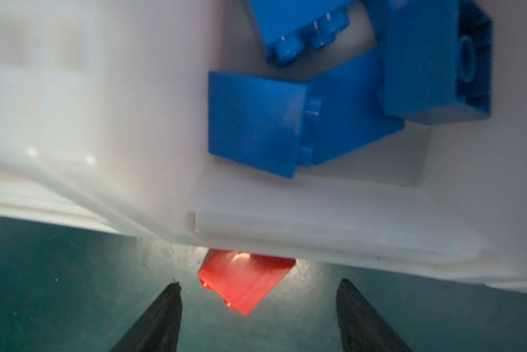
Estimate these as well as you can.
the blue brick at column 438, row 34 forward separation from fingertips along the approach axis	0.014 m
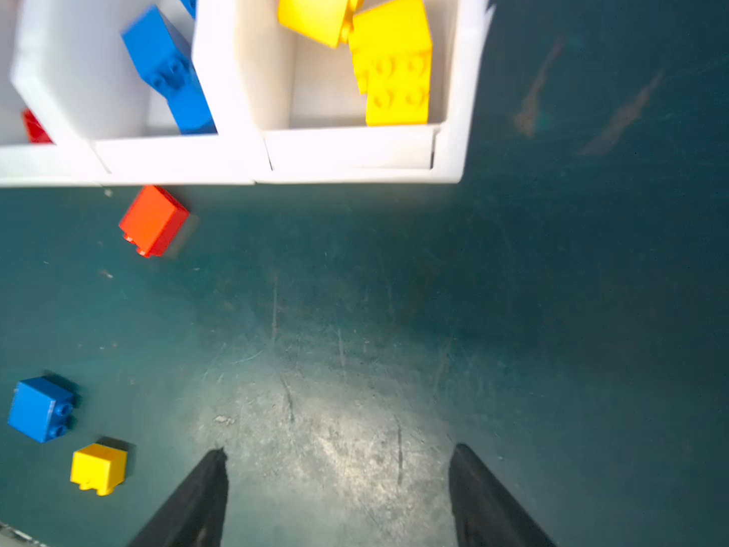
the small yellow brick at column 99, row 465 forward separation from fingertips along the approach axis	0.094 m
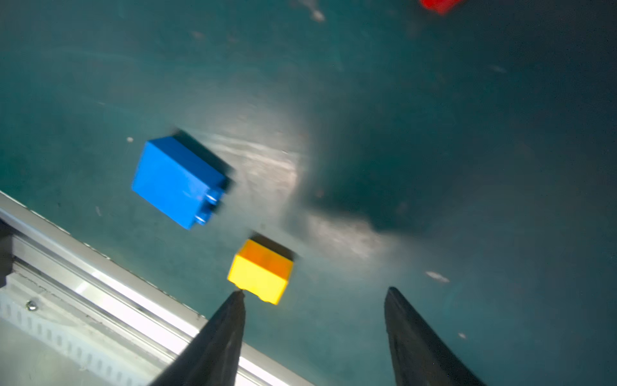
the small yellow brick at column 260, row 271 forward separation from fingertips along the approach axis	0.027 m
